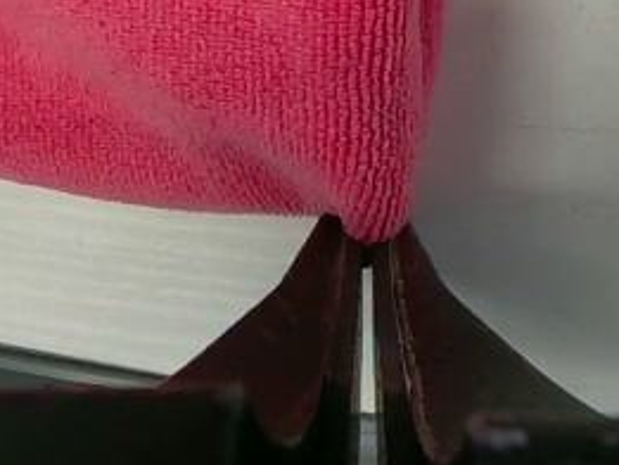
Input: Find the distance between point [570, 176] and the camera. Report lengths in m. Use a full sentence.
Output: Point [570, 176] lies at roughly 0.14 m from the camera.
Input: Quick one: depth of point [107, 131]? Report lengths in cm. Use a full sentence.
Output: Point [107, 131] appears at a camera distance of 15 cm.
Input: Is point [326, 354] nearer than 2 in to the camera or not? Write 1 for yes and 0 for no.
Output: 0
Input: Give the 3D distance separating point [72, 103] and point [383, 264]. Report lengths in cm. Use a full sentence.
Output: The straight-line distance between point [72, 103] and point [383, 264] is 6 cm.
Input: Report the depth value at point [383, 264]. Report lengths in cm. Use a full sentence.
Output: Point [383, 264] is at a depth of 12 cm.
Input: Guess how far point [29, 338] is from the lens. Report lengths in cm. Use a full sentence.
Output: Point [29, 338] appears at a camera distance of 20 cm.
